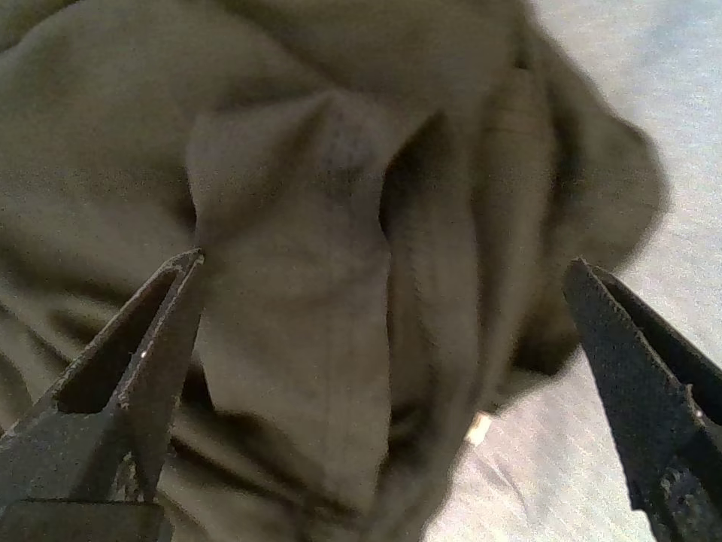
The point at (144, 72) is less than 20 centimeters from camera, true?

yep

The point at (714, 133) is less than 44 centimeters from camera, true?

yep

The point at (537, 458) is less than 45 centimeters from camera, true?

yep

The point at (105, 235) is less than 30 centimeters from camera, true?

yep

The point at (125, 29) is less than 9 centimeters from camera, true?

nope

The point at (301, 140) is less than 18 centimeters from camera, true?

yep

